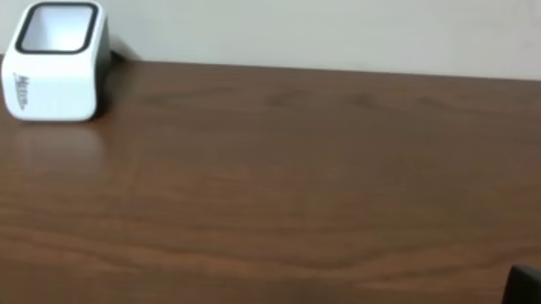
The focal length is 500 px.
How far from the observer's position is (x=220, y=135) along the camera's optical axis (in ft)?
1.542

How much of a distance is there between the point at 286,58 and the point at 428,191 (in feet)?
0.873

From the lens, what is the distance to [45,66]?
0.444m

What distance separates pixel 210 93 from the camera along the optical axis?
0.542m

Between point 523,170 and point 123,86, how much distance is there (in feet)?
1.348

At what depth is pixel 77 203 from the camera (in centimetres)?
37.2

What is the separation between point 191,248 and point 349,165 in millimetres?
167

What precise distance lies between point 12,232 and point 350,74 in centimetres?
41.7

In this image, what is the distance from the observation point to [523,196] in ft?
1.365

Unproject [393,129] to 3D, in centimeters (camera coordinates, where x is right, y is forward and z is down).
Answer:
(12.1, 50.1, -2.3)

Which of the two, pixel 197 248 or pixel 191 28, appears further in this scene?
pixel 191 28

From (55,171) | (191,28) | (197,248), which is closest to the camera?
(197,248)

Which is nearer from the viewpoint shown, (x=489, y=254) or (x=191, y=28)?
(x=489, y=254)

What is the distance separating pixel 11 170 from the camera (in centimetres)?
40.2

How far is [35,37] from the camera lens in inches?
18.63

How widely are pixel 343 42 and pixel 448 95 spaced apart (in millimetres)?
135

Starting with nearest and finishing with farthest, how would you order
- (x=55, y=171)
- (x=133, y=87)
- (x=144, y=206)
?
1. (x=144, y=206)
2. (x=55, y=171)
3. (x=133, y=87)

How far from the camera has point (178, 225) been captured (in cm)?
35.9

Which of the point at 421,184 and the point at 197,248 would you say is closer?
the point at 197,248

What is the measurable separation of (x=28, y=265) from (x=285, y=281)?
0.554ft

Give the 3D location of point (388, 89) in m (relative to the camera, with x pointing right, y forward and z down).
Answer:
(0.135, 0.577, -0.072)

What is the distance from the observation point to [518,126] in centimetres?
51.9

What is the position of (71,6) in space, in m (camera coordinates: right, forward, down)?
(-0.210, 0.504, -0.153)
